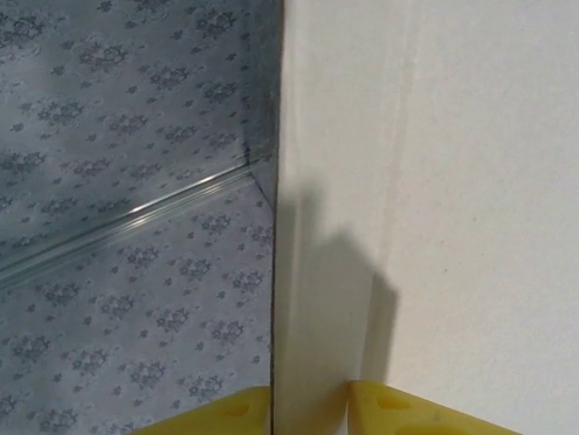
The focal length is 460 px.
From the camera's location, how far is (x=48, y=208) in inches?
25.96

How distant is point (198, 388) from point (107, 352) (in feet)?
0.481

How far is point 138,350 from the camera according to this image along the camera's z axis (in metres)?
0.686

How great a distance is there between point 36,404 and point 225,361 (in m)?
0.265

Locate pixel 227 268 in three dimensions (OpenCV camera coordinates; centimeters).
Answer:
(-10.1, 8.4, 75.3)

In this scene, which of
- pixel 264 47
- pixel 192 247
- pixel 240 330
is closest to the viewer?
pixel 264 47

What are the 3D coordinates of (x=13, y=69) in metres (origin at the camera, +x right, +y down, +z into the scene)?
(-0.268, -0.143, 0.456)

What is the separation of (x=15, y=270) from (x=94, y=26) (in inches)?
17.07

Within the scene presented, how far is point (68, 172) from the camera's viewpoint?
2.027ft

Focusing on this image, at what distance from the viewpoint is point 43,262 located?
28.46 inches

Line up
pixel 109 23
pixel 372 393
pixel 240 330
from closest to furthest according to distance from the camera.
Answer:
pixel 372 393 → pixel 109 23 → pixel 240 330

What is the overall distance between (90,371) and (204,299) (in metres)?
0.190

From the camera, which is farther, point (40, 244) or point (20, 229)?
point (40, 244)

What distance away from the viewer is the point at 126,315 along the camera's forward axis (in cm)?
70.7

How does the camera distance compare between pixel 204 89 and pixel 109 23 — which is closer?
pixel 109 23

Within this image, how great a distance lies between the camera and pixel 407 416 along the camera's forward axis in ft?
0.237

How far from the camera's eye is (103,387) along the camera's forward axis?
0.660m

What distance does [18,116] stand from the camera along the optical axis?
50.4 centimetres

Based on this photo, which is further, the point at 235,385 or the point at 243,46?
the point at 235,385

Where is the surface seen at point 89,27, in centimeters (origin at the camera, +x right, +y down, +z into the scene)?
(-19.5, -18.6, 45.8)

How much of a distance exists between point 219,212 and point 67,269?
0.256m

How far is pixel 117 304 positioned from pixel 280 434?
2.257 ft

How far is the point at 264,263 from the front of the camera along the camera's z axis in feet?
2.500
